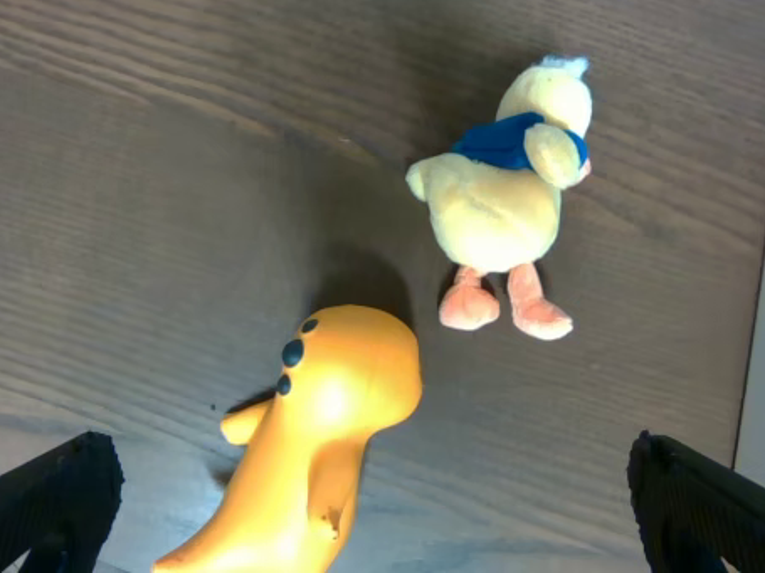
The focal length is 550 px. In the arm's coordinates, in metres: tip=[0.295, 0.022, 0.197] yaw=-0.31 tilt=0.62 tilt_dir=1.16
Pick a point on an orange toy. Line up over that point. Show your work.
Orange toy: at (348, 387)
Going straight down, the gripper lands at: (342, 400)
Offset right in the image ≈ 0.002 m
Offset up in the image ≈ 0.006 m
Image right, in the arm's axes = (cos(yaw), sin(yaw)) = (cos(-0.31), sin(-0.31)) = (0.952, -0.305)
Image up, in the arm's axes = (-sin(yaw), cos(yaw)) = (0.305, 0.952)
Move = offset right × image right + offset up × image up = 0.002 × (0.952, -0.305) + 0.006 × (0.305, 0.952) = (0.004, 0.005) m
Goal = tip + move = (0.295, 0.022) + (0.004, 0.005) = (0.299, 0.027) m
Length of the move = √(0.004² + 0.005²) = 0.006 m
Lined up to begin with (within 0.02 m)? 0.006 < 0.02, so yes
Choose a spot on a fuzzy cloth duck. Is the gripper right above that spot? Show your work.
Fuzzy cloth duck: at (490, 185)
Going straight down, the gripper lands at: (342, 400)
Offset right in the image ≈ 0.066 m
Offset up in the image ≈ 0.099 m
Image right, in the arm's axes = (cos(yaw), sin(yaw)) = (cos(-0.31), sin(-0.31)) = (0.952, -0.305)
Image up, in the arm's axes = (-sin(yaw), cos(yaw)) = (0.305, 0.952)
Move = offset right × image right + offset up × image up = 0.066 × (0.952, -0.305) + 0.099 × (0.305, 0.952) = (0.093, 0.074) m
Goal = tip + move = (0.295, 0.022) + (0.093, 0.074) = (0.388, 0.096) m
Length of the move = √(0.093² + 0.074²) = 0.119 m
Lined up (within 0.02 m)? 0.119 ≥ 0.02, so no
